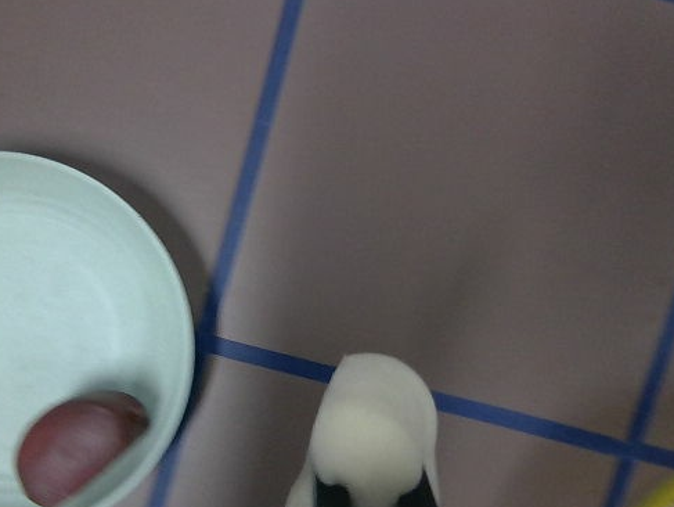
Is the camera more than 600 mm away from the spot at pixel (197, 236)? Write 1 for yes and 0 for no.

0

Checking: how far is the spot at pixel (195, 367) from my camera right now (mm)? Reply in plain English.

The spot at pixel (195, 367) sits about 347 mm away.

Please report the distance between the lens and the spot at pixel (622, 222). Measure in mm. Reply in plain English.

Estimated at 346 mm.

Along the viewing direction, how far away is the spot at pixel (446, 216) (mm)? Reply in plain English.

345 mm from the camera.

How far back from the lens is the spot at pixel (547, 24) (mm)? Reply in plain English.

The camera is 340 mm from the spot at pixel (547, 24).

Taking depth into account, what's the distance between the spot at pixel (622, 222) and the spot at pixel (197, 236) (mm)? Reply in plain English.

They're about 227 mm apart.

